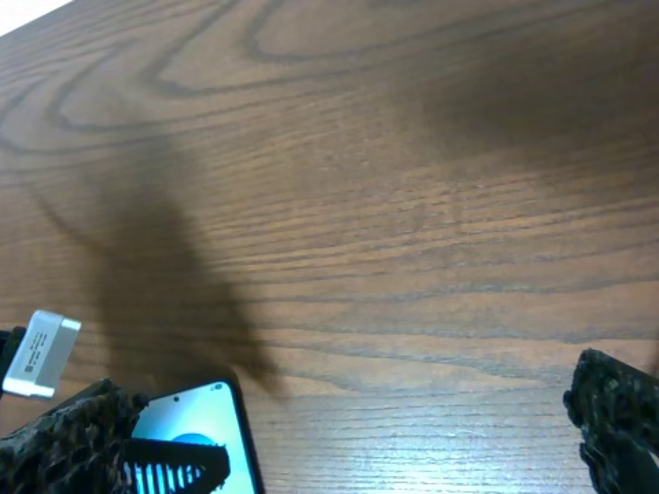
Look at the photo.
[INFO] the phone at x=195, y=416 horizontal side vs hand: Left
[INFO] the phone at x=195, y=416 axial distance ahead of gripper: 15.0 centimeters
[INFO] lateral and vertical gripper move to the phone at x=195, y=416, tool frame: 9.2 centimeters left, 15.7 centimeters down
